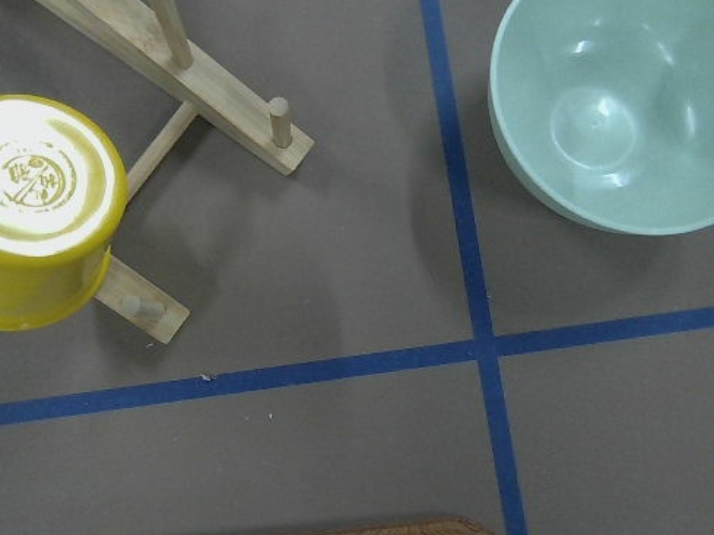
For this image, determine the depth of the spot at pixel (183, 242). about 13.0 in
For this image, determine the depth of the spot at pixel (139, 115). about 13.2 in
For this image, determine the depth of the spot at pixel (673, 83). about 12.9 in
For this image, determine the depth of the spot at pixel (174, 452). about 12.6 in
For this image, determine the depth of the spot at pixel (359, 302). about 13.1 in
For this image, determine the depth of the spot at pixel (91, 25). about 12.6 in
